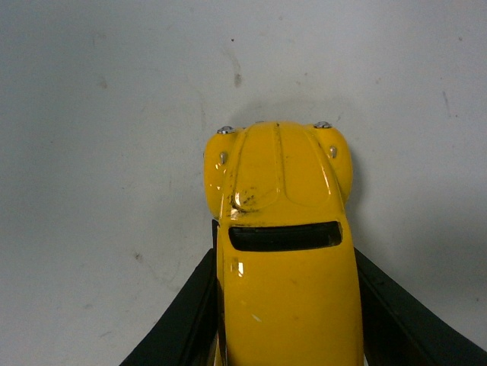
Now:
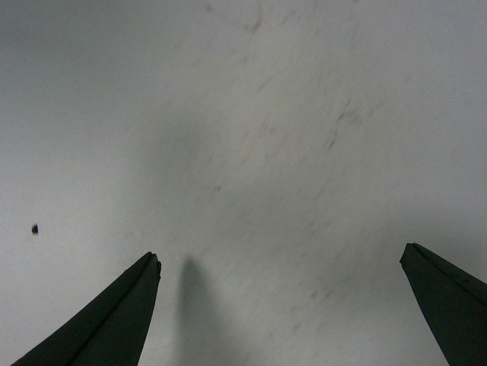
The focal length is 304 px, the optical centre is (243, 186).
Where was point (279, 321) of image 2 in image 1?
out of view
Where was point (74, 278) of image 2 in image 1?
out of view
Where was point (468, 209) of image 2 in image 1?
out of view
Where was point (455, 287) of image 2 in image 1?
on the gripper
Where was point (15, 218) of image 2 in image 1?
out of view
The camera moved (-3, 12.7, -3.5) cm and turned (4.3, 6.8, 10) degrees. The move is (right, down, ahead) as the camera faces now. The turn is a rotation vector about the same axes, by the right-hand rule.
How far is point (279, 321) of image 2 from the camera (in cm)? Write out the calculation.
In image 1: out of view, so can't triangulate
Depth ≈ 11.5 cm
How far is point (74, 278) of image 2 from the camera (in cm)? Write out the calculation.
In image 1: out of view, so can't triangulate
Depth ≈ 11.2 cm
